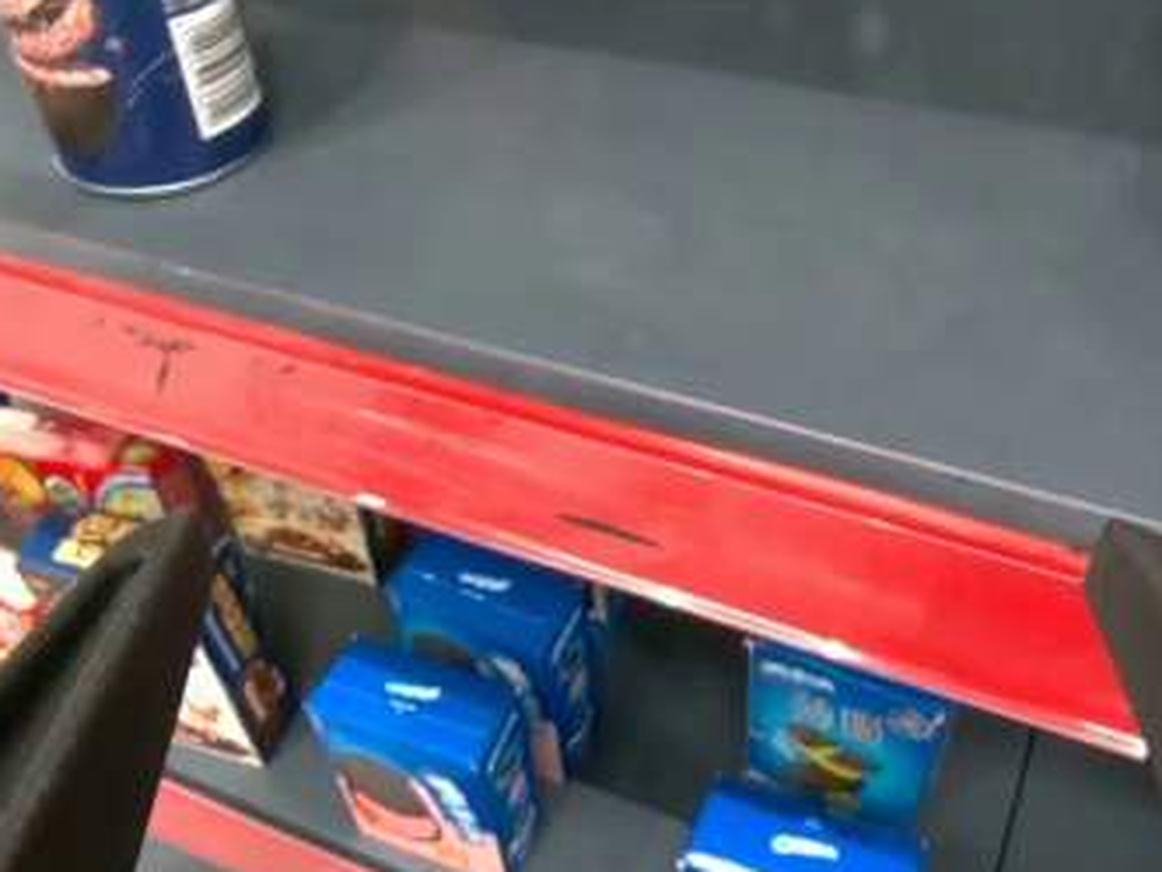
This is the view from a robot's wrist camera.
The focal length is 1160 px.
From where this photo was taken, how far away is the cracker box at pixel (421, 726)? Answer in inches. 21.1 inches
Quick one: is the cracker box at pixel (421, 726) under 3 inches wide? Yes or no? No
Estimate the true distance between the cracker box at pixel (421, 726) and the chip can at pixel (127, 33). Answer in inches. 12.7 inches
